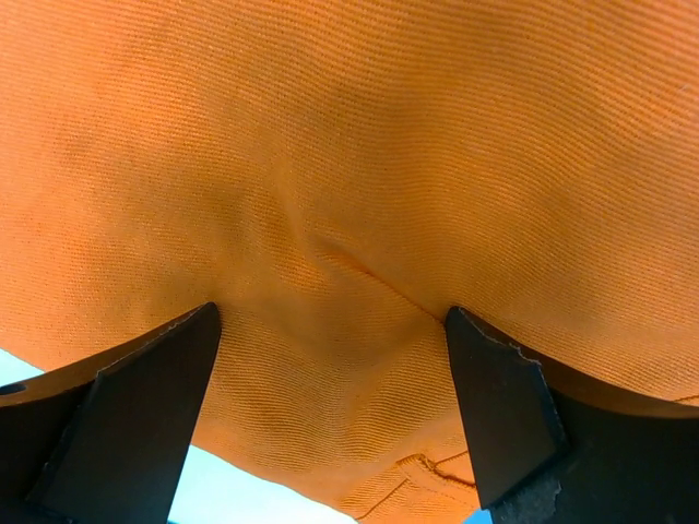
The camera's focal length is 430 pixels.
[request] Is point (457, 497) set back farther from the camera than the cloth located at (350, 164)?
[reply] Yep.
[request] Is point (160, 47) set back farther from the camera than point (589, 319)?
[reply] Nope.
[request] How long would a straight line from point (457, 497) to the cloth located at (350, 164) be? Use a full sentence.
[reply] The straight-line distance between point (457, 497) and the cloth located at (350, 164) is 5.7 in.
[request] Point (174, 445) — depth? Use a full sentence.
[reply] The camera's distance to point (174, 445) comes out to 4.4 in.
[request] From this vantage point, how far off is point (608, 276)? Use a full sentence.
[reply] From the viewpoint of this photo, point (608, 276) is 5.1 in away.
[request] Distance of point (151, 168) from the lens? Use a full sentence.
[reply] The camera depth at point (151, 168) is 5.1 in.
